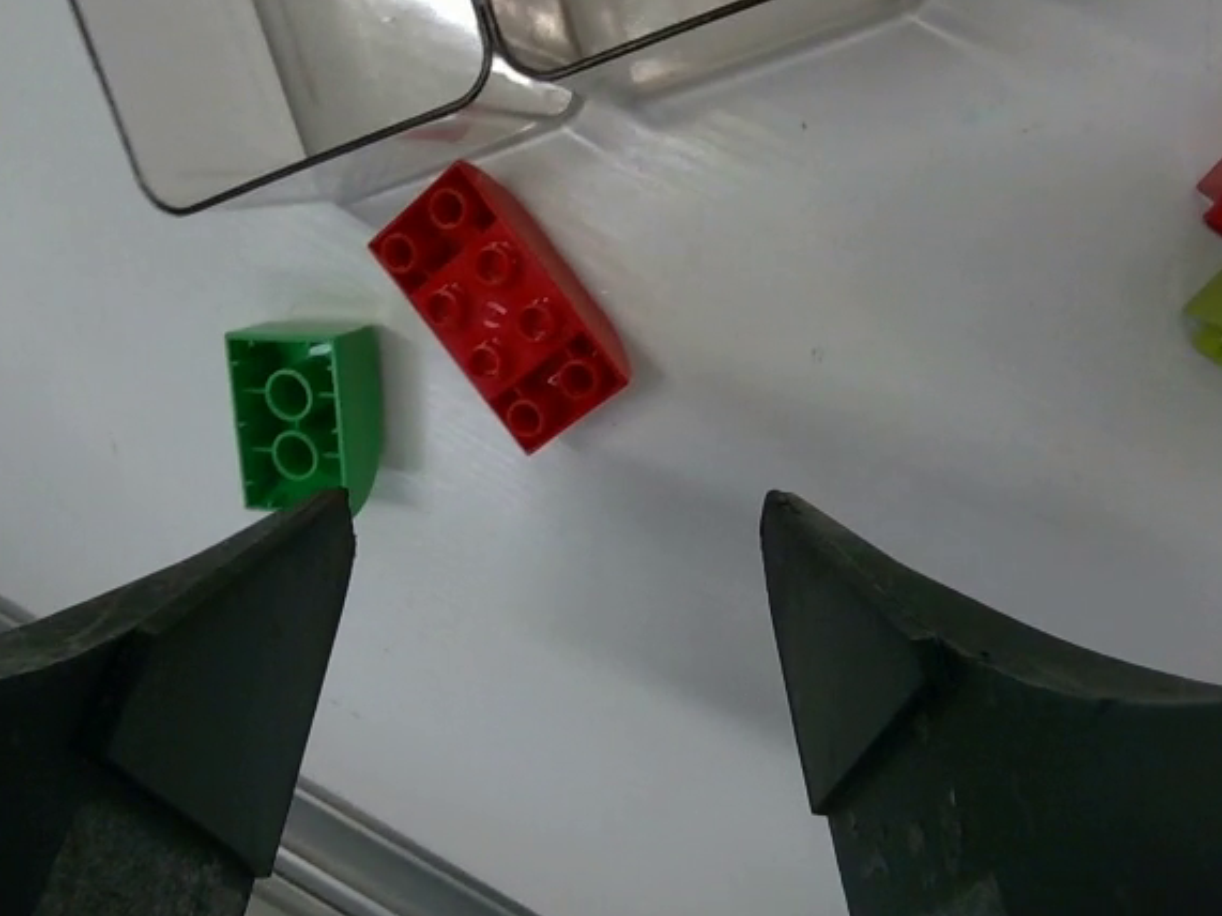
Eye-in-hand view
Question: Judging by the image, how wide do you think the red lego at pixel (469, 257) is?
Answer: 3.4 centimetres

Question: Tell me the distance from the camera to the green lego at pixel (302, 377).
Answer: 20.7 centimetres

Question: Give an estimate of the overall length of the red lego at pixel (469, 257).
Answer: 6.3 centimetres

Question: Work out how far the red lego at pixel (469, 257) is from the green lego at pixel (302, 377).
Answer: 5.3 centimetres

